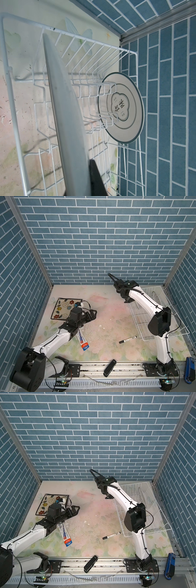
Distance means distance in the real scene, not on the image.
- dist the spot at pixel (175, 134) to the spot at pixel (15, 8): 22.4 inches
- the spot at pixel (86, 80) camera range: 12.9 inches
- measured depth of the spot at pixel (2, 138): 7.4 inches
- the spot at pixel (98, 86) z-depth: 15.6 inches
